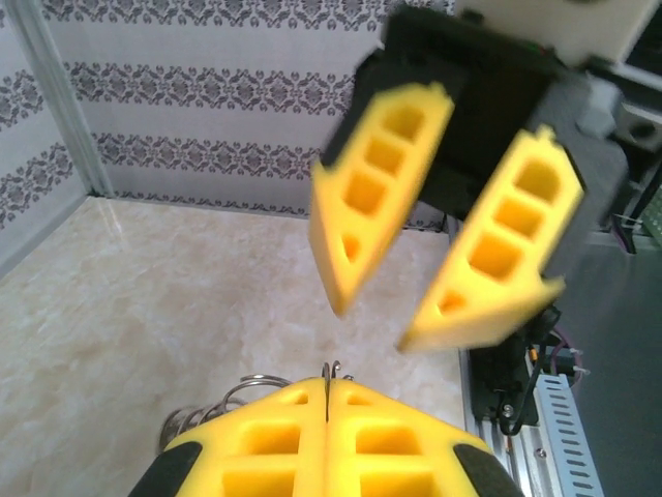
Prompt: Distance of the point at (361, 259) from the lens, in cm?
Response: Roughly 10.1 centimeters.

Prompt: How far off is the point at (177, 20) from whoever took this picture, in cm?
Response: Close to 63.8 centimeters.

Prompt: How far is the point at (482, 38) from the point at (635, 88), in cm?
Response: About 4.6 centimeters.

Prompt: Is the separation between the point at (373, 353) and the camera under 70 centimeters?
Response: Yep.

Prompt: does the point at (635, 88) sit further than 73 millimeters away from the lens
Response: Yep.

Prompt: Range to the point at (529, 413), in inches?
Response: Estimated at 18.0 inches.

